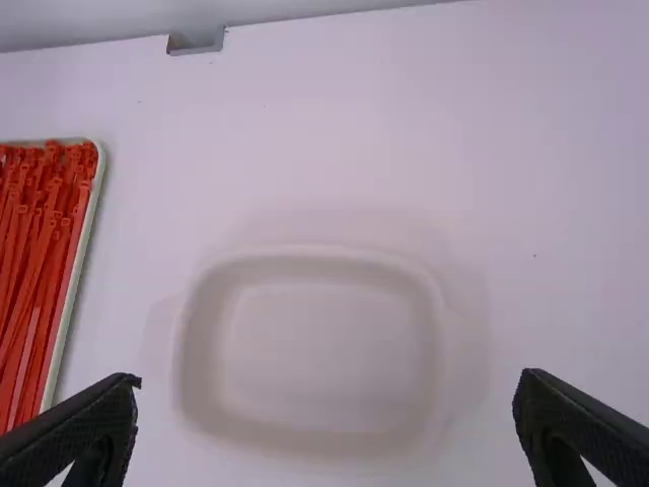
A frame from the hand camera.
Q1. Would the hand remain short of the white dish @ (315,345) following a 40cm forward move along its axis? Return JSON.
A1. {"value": false}

